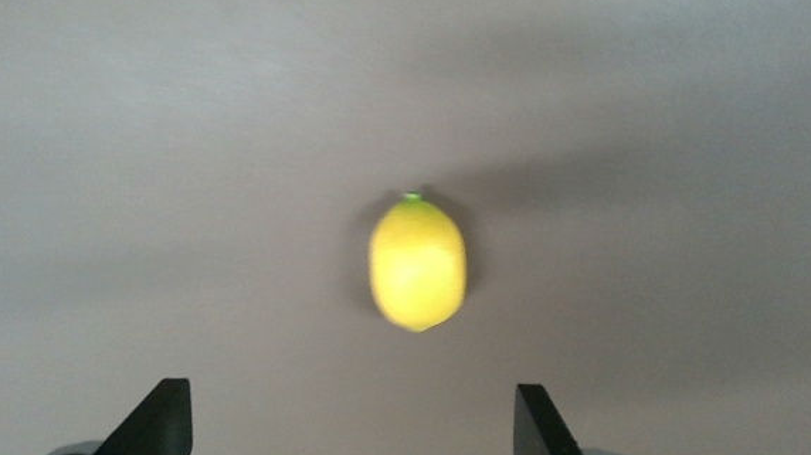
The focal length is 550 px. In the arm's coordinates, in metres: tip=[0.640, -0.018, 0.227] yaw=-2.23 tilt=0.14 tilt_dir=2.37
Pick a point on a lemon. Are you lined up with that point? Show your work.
Lemon: pixel (417, 253)
Going straight down, the gripper lands at: (377, 225)
Error right in the image ≈ 0.025 m
Error up in the image ≈ -0.011 m
Image right, in the arm's axes = (cos(yaw), sin(yaw)) = (cos(-2.23), sin(-2.23)) = (-0.612, -0.790)
Image up, in the arm's axes = (-sin(yaw), cos(yaw)) = (0.790, -0.612)
Move = error right × image right + error up × image up = 0.025 × (-0.612, -0.790) + (-0.011) × (0.790, -0.612) = (-0.024, -0.013) m
Goal = tip + move = (0.640, -0.018) + (-0.024, -0.013) = (0.616, -0.031) m
Length of the move = √((-0.024)² + (-0.013)²) = 0.027 m
Lined up (within 0.02 m)? 0.027 ≥ 0.02, so no
